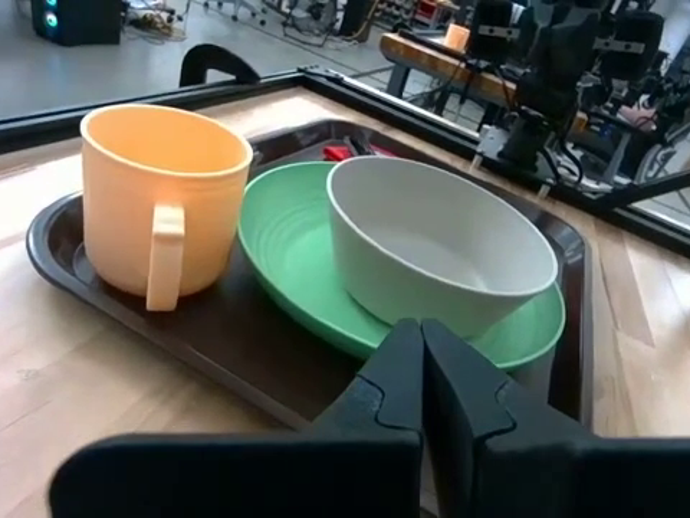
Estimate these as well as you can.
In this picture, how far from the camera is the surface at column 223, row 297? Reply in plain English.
From the lens, the surface at column 223, row 297 is about 0.308 m away.
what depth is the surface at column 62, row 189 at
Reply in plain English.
From the viewpoint of this photo, the surface at column 62, row 189 is 0.365 m away.
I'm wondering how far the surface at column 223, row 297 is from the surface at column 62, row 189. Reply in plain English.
The Euclidean distance from the surface at column 62, row 189 to the surface at column 223, row 297 measures 0.164 m.
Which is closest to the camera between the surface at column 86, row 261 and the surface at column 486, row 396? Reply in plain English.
Of the surface at column 86, row 261 and the surface at column 486, row 396, the lower depth value goes to the surface at column 486, row 396.
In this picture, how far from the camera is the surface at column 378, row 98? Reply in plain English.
By my estimate, the surface at column 378, row 98 is 0.827 m from the camera.
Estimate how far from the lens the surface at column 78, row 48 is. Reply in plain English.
The camera is separated from the surface at column 78, row 48 by 3.370 m.
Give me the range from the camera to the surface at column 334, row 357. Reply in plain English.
From where the picture was taken, the surface at column 334, row 357 is about 0.291 m away.
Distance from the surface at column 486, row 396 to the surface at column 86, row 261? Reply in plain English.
Between the surface at column 86, row 261 and the surface at column 486, row 396, the distance is 0.289 m.
